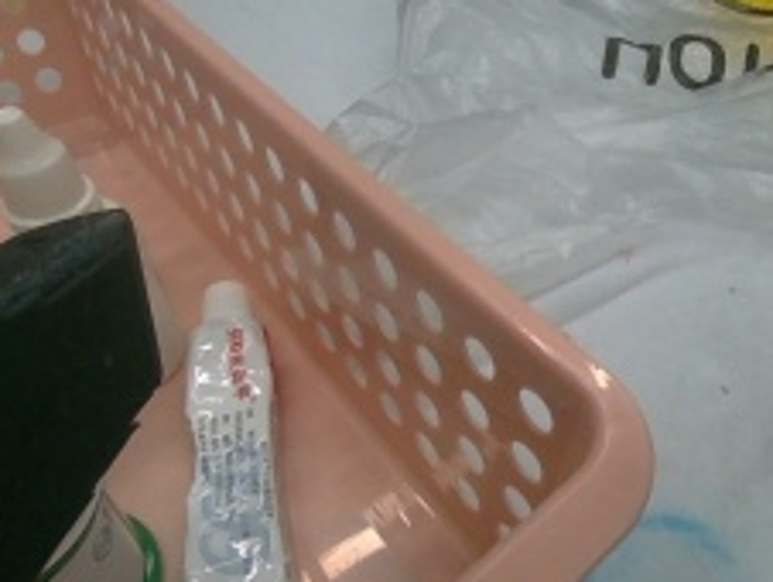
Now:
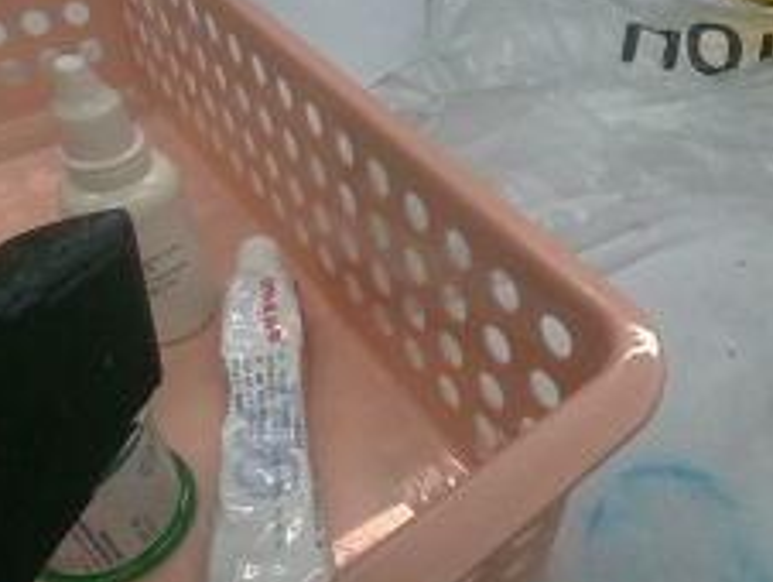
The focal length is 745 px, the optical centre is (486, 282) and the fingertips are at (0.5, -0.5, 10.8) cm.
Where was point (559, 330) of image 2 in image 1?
[538, 404]
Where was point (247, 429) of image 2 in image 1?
[215, 497]
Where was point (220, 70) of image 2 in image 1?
[178, 106]
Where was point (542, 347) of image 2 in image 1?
[521, 419]
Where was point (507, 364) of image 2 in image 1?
[486, 431]
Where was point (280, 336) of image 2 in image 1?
[248, 392]
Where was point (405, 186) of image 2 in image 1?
[371, 241]
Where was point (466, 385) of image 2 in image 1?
[446, 447]
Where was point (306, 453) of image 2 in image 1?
[276, 522]
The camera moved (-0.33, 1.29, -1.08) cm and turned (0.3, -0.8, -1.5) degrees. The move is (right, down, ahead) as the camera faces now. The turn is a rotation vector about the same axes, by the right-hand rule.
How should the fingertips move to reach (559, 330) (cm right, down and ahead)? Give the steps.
Same point in image 1: (538, 404)
Lens distortion: small
Without the rotation = (538, 404) rotated by (-0.3, 0.8, 1.5) degrees = (545, 410)
Shift in y = 410 - 330 = 80 px
Pixels from centre = 410 - 282 = 128 px
Depth = (focal length × move down - pixels from centre × move ahead) / shift = (745 × 1.29 - 128 × (-1.08)) / 80 = (961.05 - (-138.24)) / 80 = 1099.29 / 80 = 13.7 cm
Right of the camera = (x - centre x) × depth / focal length = (559 - 486) × 13.7 / 745 = 1.3 cm
Down from the camera = (y - centre y) × depth / focal length = (330 - 282) × 13.7 / 745 = 0.9 cm
Offset = (right, down, depth) - fingertips = (1.3, 0.9, 13.7) - (0.5, -0.5, 10.8) = (0.8, 1.4, 2.9) cm
Between the fingers? no
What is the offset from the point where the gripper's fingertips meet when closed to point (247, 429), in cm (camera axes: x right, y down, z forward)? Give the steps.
Same point in image 1: (215, 497)
Lens distortion: small
Without the rotation = (215, 497) rotated by (-0.3, 0.8, 1.5) degrees = (221, 493)
Shift in y = 493 - 429 = 64 px
Pixels from centre = 493 - 282 = 211 px
Depth = (focal length × move down - pixels from centre × move ahead) / shift = (745 × 1.29 - 211 × (-1.08)) / 64 = (961.05 - (-227.88)) / 64 = 1188.93 / 64 = 18.6 cm
Right of the camera = (x - centre x) × depth / focal length = (247 - 486) × 18.6 / 745 = -6.0 cm
Down from the camera = (y - centre y) × depth / focal length = (429 - 282) × 18.6 / 745 = 3.7 cm
Offset = (right, down, depth) - fingertips = (-6.0, 3.7, 18.6) - (0.5, -0.5, 10.8) = (-6.5, 4.2, 7.8) cm
Between the fingers? no
